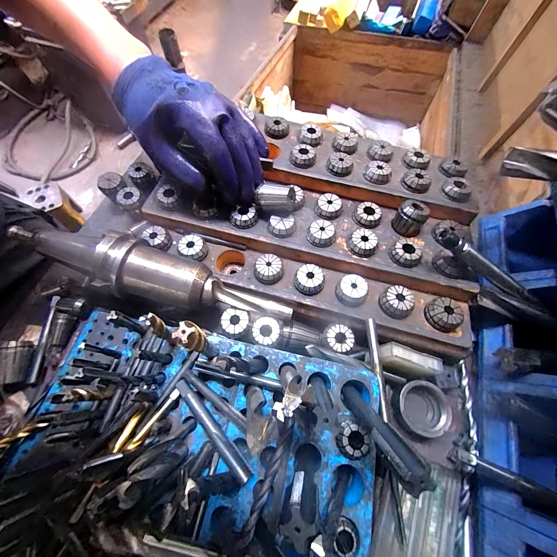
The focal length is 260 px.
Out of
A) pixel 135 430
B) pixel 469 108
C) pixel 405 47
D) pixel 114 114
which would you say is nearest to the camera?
pixel 135 430

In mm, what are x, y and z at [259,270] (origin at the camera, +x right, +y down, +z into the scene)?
(-20, -9, 272)

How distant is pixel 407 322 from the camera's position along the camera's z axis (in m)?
0.256

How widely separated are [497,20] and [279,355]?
1113 millimetres

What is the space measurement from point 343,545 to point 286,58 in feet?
4.067

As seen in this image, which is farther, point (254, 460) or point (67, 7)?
point (67, 7)

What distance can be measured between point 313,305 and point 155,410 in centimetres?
17.2

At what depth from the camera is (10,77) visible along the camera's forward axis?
4.510 ft

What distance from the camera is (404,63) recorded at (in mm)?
873

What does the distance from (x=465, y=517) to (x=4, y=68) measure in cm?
236.8

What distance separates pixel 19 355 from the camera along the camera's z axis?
0.256 meters

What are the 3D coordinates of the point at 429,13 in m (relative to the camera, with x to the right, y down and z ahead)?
(0.471, -0.827, 0.788)

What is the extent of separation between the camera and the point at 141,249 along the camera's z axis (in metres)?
0.248

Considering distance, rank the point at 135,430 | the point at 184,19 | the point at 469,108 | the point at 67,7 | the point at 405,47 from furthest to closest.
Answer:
1. the point at 184,19
2. the point at 405,47
3. the point at 469,108
4. the point at 67,7
5. the point at 135,430

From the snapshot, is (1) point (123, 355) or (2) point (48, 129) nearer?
(1) point (123, 355)

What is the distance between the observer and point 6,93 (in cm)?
132.7

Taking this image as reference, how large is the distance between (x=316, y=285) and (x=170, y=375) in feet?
0.540

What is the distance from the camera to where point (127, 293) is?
0.250m

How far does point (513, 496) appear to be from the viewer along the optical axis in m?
0.210

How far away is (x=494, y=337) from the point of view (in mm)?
269

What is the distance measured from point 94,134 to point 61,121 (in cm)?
35.6

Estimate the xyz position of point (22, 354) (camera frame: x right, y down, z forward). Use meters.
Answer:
(-0.256, 0.075, 0.258)

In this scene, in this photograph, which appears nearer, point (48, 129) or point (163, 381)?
point (163, 381)
